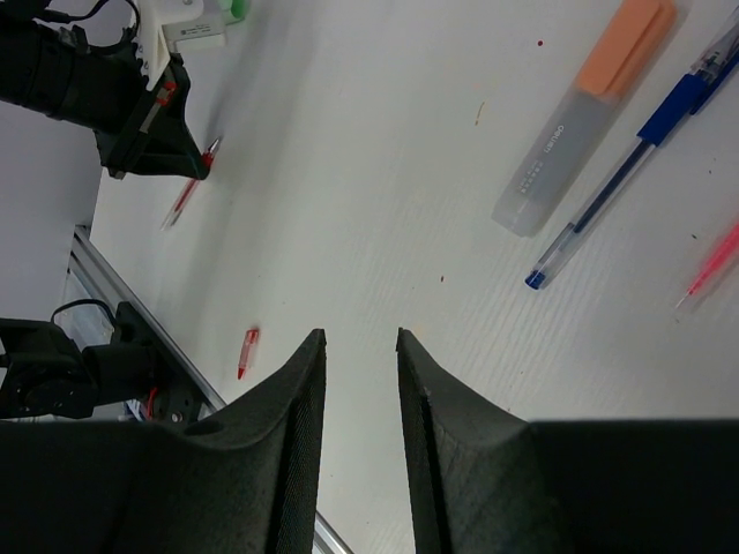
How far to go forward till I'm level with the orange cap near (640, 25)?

roughly 126mm

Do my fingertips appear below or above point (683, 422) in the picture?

above

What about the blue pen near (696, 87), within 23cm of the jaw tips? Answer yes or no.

yes

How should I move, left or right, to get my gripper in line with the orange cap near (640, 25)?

right

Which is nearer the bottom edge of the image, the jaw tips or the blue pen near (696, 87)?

the jaw tips

